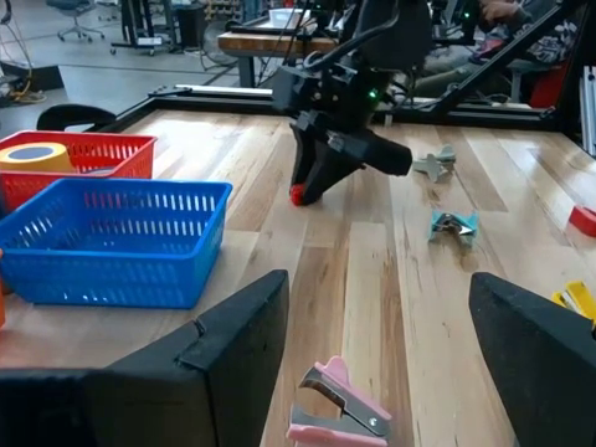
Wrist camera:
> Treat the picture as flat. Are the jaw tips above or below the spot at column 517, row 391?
Above
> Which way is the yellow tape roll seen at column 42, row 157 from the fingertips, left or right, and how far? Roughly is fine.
Left: 32 centimetres
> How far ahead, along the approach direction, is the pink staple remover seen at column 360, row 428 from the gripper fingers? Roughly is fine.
Roughly 7 centimetres
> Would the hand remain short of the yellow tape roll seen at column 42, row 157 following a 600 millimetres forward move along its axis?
No
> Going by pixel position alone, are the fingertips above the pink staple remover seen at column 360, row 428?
Yes
